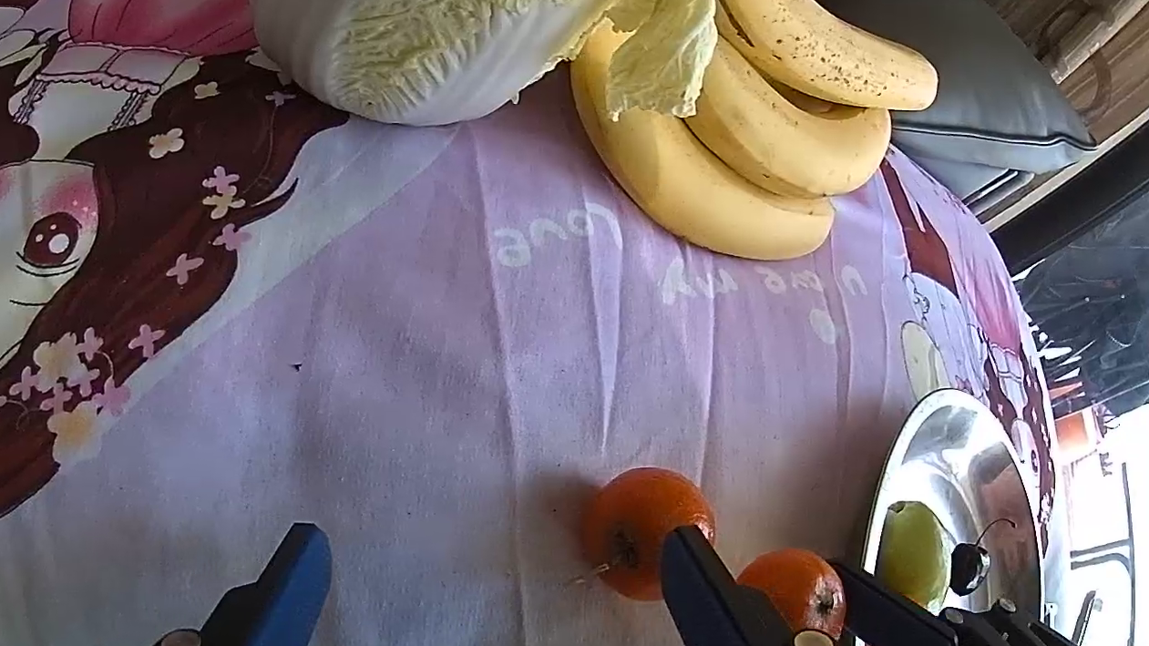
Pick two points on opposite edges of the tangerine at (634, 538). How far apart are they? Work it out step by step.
Real span ≈ 3.5 cm
Edges: (600, 575), (688, 480)
Span in pixels = sqrt((688 - 600)^2 + (575 - 480)^2) = 129 px
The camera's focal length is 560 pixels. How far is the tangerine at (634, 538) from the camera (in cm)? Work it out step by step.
Depth = focal length * real span / span in pixels = 560 * 3.5 / 129 = 15.2 cm
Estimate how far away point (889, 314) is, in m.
0.249
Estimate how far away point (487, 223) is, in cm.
17.6
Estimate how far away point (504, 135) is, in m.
0.192
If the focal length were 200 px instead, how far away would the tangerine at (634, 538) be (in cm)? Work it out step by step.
Depth = focal length * real span / span in pixels = 200 * 3.5 / 129 = 5.4 cm
